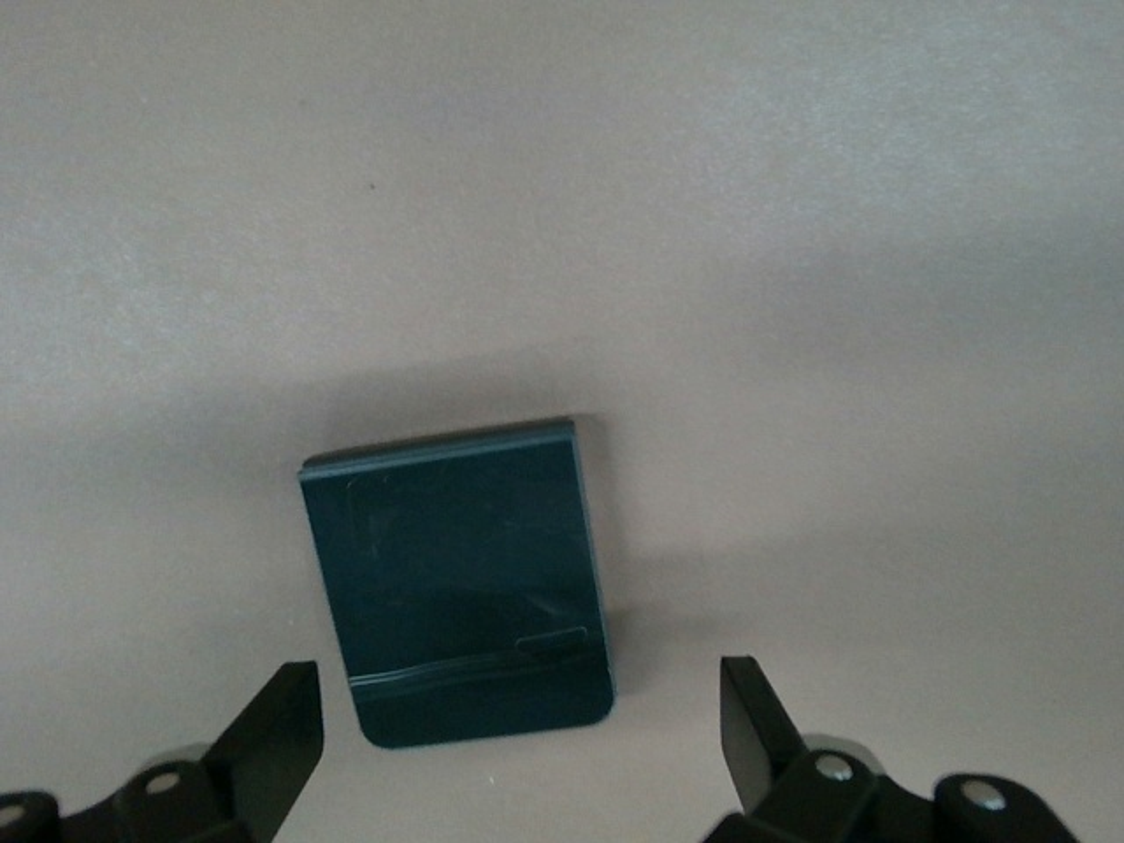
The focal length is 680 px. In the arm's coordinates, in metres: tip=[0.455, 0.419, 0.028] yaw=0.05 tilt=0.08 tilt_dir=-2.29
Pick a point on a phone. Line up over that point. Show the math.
Phone: at (466, 582)
Going straight down, the gripper lands at: (525, 652)
Error right in the picture ≈ -0.014 m
Error up in the picture ≈ 0.020 m
Picture right, in the arm's axes = (cos(yaw), sin(yaw)) = (cos(0.05), sin(0.05)) = (0.999, 0.050)
Picture up, in the arm's axes = (-sin(yaw), cos(yaw)) = (-0.050, 0.999)
Move = error right × picture right + error up × picture up = -0.014 × (0.999, 0.050) + 0.020 × (-0.050, 0.999) = (-0.015, 0.019) m
Goal = tip + move = (0.455, 0.419) + (-0.015, 0.019) = (0.440, 0.438) m
Length of the move = √((-0.015)² + 0.019²) = 0.024 m
Lined up before the move (within 0.02 m)? 0.024 ≥ 0.02, so no
